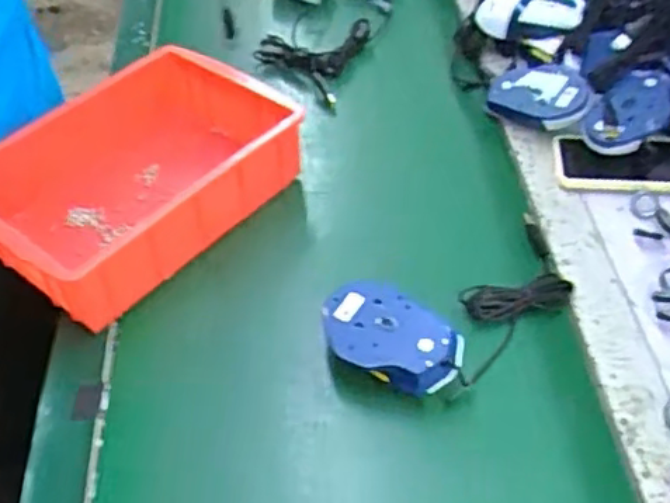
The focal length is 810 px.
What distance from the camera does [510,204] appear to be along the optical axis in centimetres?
78.1

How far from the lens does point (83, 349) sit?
0.673m

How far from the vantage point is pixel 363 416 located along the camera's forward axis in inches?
25.33

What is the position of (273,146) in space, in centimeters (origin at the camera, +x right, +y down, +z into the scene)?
(-5.7, -9.6, 73.8)

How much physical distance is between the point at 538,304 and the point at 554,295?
0.053ft

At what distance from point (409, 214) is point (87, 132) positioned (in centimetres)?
32.4

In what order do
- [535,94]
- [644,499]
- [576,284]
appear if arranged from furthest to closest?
1. [535,94]
2. [576,284]
3. [644,499]

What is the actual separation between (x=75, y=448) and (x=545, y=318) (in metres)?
0.401

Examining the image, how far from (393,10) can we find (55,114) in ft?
1.524

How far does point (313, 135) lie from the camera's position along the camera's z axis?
89.4 centimetres

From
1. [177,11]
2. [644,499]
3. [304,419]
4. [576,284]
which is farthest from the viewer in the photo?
[177,11]

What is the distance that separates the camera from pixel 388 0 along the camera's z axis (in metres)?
1.049

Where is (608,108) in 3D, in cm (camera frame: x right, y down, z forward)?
(27.3, -14.2, 80.6)

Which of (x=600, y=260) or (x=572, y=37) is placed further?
(x=572, y=37)

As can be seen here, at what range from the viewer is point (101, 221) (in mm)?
793

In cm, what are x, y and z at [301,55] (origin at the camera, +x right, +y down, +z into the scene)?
(-4.0, -23.5, 96.9)

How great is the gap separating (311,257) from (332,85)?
26.3 cm

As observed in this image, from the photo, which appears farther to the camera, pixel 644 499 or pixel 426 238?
pixel 426 238

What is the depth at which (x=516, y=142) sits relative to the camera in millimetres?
843

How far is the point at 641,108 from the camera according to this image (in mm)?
788

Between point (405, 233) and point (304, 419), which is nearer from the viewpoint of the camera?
point (304, 419)

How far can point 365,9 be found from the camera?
103.6cm

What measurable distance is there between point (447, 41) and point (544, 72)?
185 millimetres
